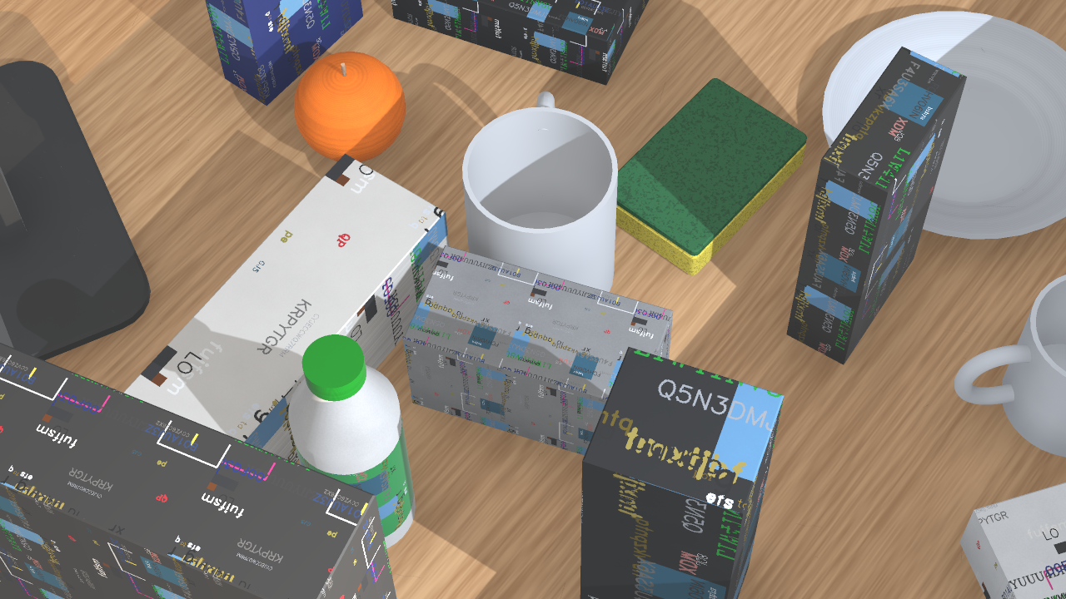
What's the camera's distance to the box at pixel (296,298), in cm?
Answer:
101.3
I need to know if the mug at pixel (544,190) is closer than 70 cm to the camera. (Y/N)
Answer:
N.
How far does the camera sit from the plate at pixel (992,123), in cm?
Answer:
115.5
